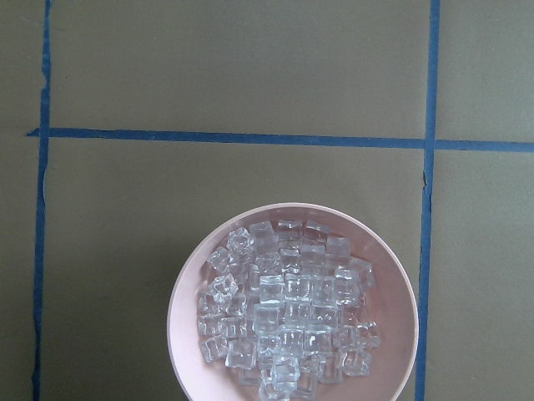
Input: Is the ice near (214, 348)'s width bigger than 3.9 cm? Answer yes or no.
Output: No.
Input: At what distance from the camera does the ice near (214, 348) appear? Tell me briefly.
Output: About 35.3 cm from the camera.
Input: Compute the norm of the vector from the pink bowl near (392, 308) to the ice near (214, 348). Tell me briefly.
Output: Estimated: 16.4 cm.
